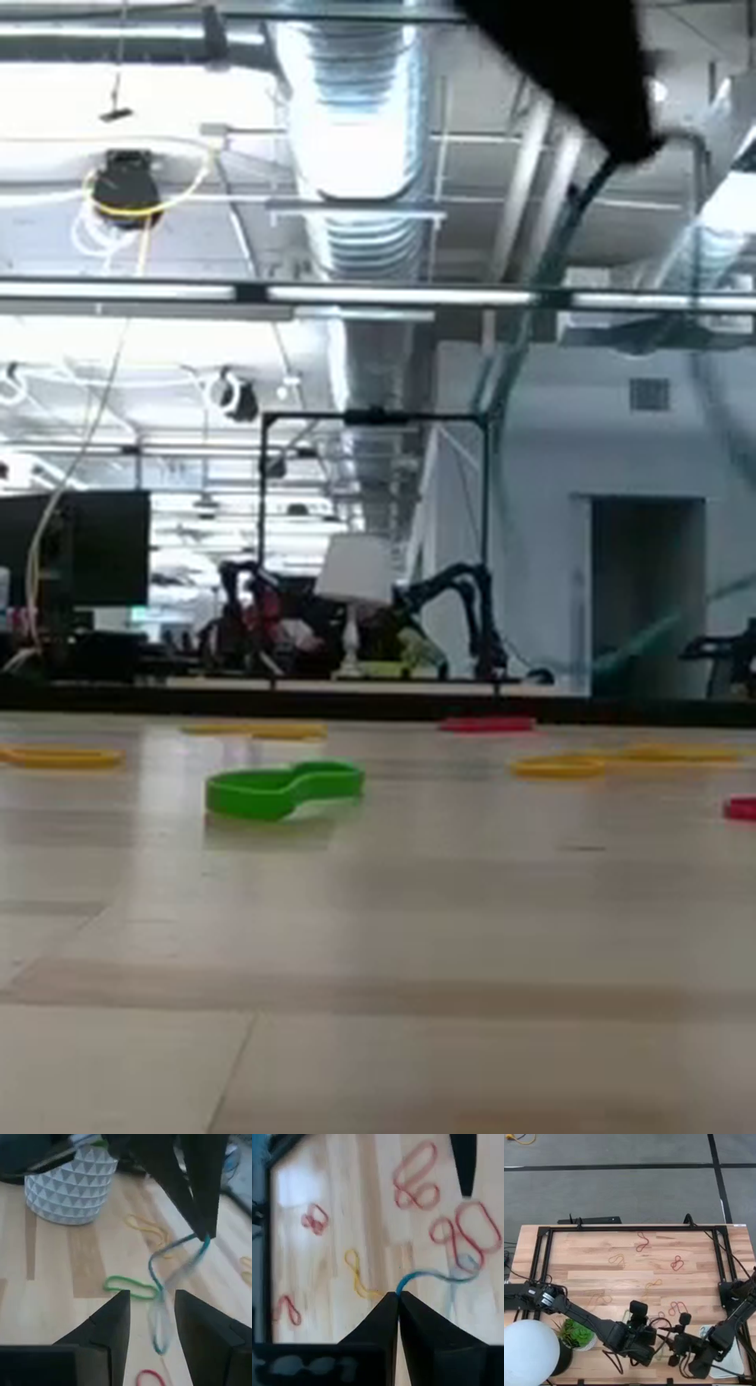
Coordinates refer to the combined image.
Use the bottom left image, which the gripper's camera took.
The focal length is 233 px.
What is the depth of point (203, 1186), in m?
0.128
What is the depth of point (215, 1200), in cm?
13.2
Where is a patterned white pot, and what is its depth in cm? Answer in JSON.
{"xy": [69, 1189], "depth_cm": 32.1}
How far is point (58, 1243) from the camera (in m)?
0.330
